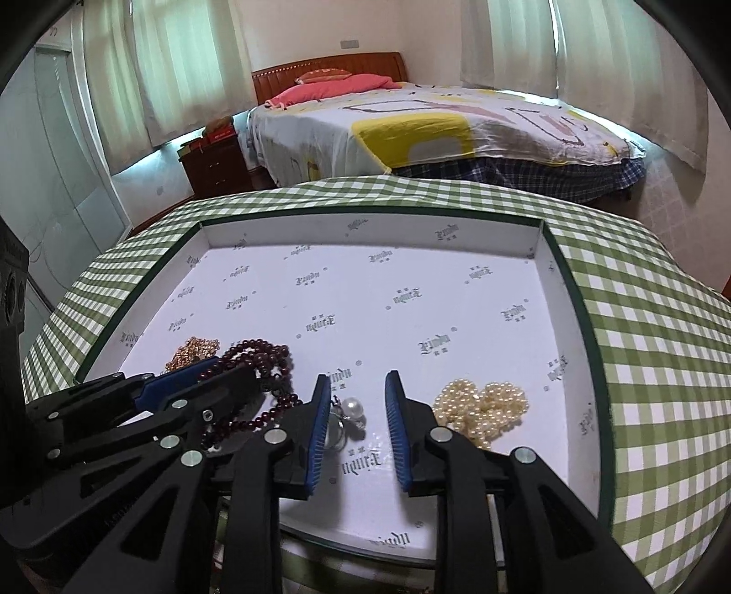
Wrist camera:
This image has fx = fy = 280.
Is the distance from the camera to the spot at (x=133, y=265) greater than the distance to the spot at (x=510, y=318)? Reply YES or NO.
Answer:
YES
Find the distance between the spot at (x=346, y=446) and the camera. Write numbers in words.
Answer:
twelve centimetres
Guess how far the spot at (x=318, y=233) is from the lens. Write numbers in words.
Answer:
twenty-three centimetres
